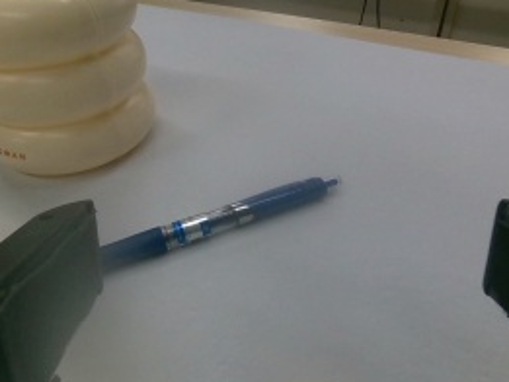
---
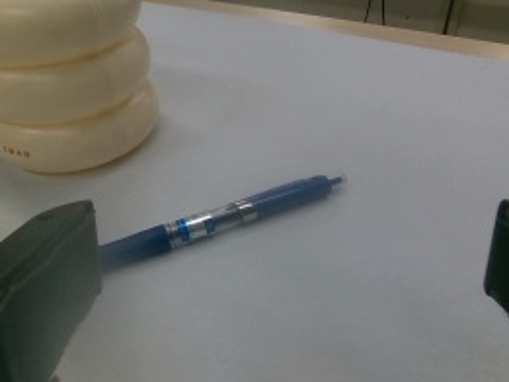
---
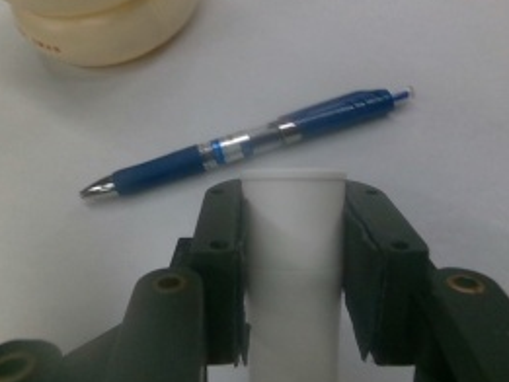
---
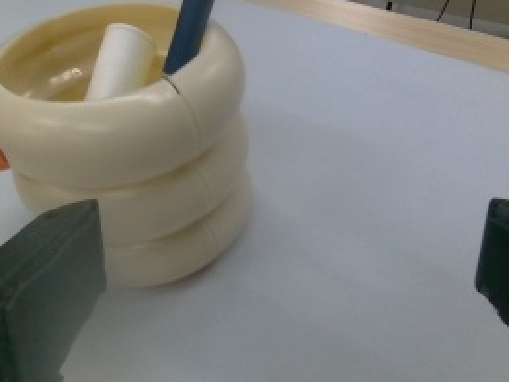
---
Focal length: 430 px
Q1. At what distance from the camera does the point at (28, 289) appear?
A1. around 2.5 in

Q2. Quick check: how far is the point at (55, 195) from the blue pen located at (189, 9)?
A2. around 3.3 in

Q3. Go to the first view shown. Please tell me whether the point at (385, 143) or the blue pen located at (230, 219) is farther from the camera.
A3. the point at (385, 143)

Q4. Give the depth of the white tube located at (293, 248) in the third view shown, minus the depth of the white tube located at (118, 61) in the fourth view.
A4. -3.7 in

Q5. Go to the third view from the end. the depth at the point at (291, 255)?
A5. around 7.5 in

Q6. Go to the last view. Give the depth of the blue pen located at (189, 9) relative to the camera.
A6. around 6.1 in

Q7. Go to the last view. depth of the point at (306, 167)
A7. around 9.8 in

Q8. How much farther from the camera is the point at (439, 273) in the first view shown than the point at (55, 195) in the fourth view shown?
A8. 1.2 in

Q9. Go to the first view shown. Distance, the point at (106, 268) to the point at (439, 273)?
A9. around 5.7 in

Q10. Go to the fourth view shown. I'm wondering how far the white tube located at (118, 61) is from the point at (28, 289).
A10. around 5.6 in

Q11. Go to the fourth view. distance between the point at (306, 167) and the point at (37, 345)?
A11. around 7.8 in

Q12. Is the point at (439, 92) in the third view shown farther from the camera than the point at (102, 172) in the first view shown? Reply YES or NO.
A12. NO

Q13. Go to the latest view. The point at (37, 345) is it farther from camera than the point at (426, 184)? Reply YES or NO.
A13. NO

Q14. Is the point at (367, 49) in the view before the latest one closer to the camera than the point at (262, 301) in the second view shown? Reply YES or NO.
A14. NO

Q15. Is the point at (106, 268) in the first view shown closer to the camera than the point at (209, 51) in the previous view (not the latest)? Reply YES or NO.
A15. YES

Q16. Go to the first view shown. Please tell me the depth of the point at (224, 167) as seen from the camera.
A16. around 9.7 in

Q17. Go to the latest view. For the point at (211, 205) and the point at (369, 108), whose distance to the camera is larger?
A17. the point at (369, 108)

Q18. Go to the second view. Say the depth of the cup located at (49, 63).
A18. around 7.9 in

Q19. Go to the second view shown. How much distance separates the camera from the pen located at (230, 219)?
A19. around 7.9 in

